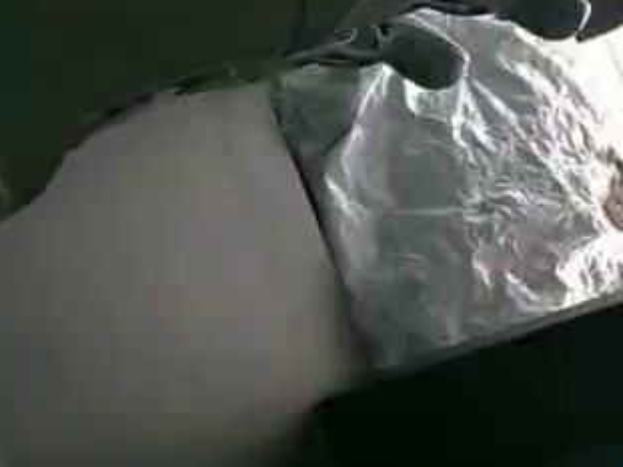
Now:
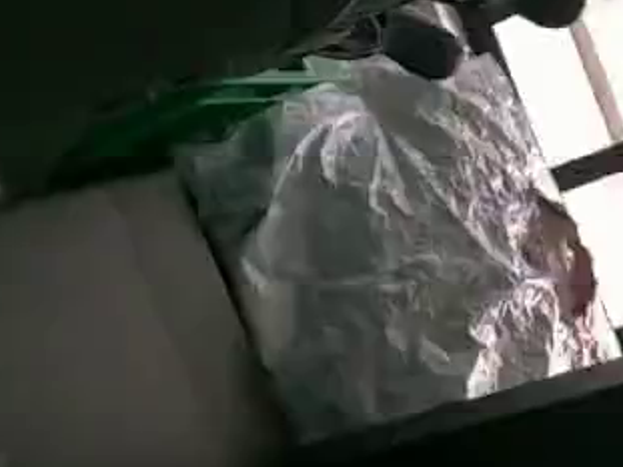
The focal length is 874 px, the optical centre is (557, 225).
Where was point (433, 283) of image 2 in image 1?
[519, 220]
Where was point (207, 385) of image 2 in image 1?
[290, 291]
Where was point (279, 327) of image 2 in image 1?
[361, 250]
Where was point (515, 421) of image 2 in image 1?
out of view
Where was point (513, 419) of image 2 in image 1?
out of view
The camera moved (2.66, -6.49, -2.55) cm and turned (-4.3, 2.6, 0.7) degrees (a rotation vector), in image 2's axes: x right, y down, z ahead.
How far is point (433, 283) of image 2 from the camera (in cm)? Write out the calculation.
Same point in image 1: (519, 220)
Lens distortion: small
Without the rotation = (519, 220) rotated by (4.3, -2.6, -0.7) degrees = (478, 155)
Disparity in y = 155 - 283 = -128 px
Pixels from centre = 155 - 225 = -70 px
Depth = (focal length * move down - pixels from centre * move ahead) / disparity = (874 * (-6.49) - (-70) * (-2.55)) / (-128) = (-5672.26 - 178.5) / (-128) = -5850.76 / (-128) = 45.7 cm
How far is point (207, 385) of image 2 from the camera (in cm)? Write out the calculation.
Same point in image 1: (290, 291)
Lens distortion: small
Without the rotation = (290, 291) rotated by (4.3, -2.6, -0.7) degrees = (247, 229)
Disparity in y = 229 - 385 = -156 px
Pixels from centre = 229 - 225 = 4 px
Depth = (focal length * move down - pixels from centre * move ahead) / disparity = (874 * (-6.49) - 4 * (-2.55)) / (-156) = (-5672.26 - (-10.2)) / (-156) = -5662.06 / (-156) = 36.3 cm
